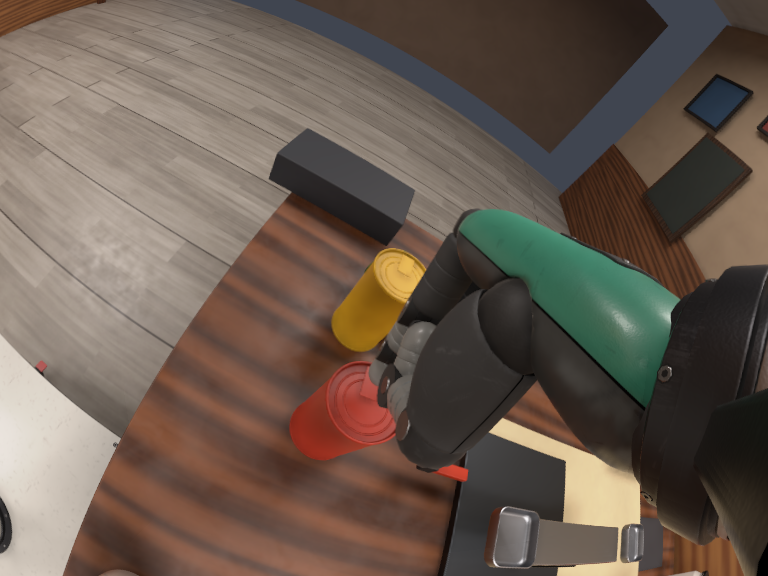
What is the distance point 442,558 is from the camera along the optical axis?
0.896 feet

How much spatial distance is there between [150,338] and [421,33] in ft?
17.70

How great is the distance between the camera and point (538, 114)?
464.1cm

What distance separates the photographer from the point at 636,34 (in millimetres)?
3104

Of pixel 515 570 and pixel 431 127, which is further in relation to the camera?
pixel 431 127

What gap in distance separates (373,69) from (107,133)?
9.482ft

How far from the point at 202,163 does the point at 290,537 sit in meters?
1.61

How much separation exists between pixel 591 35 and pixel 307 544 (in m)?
6.02

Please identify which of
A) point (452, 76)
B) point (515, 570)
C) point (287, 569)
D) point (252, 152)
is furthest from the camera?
point (452, 76)

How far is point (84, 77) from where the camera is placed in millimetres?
1262

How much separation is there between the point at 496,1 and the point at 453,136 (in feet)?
9.57

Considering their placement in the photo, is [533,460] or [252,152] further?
[252,152]

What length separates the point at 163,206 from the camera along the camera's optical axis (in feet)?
3.84

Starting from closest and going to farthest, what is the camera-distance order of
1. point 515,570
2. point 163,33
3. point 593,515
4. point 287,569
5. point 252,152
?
1. point 287,569
2. point 515,570
3. point 593,515
4. point 252,152
5. point 163,33

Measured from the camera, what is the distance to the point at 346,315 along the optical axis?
13.65 inches

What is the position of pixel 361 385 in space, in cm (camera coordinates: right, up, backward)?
(-1.6, -7.0, -23.6)

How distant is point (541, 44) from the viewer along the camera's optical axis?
381.4cm

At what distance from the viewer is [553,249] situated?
9.1cm

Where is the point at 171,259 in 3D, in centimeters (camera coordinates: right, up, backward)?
(-78.1, 10.5, -108.2)

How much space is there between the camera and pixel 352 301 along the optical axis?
1.100 ft

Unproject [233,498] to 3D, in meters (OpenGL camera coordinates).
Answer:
(-0.128, -0.179, -0.231)

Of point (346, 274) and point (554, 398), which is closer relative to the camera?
point (554, 398)

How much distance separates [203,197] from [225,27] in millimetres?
2532
